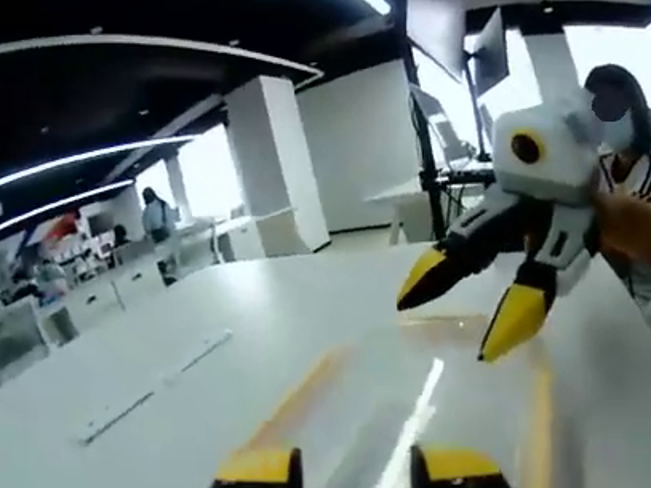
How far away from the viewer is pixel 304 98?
16.555 feet

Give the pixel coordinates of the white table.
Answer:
(74, 469)

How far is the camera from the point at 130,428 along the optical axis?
29.2cm

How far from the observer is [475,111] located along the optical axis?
1430 mm

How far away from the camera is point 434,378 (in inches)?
10.79

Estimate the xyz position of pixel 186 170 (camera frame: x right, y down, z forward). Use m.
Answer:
(-2.570, -1.415, 5.791)

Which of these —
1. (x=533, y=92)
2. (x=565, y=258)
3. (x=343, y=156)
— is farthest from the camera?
(x=343, y=156)

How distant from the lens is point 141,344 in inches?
21.55

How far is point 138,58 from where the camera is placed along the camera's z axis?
2708mm

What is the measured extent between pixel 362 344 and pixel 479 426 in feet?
0.604

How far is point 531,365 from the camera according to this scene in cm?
24.4

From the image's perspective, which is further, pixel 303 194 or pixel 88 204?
pixel 88 204

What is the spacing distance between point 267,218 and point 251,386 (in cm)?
359.6

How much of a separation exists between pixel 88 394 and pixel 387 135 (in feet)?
15.724

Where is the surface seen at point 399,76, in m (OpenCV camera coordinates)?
(1.001, -2.471, 4.392)

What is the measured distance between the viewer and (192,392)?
0.346 metres

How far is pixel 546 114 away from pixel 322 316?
1.293ft
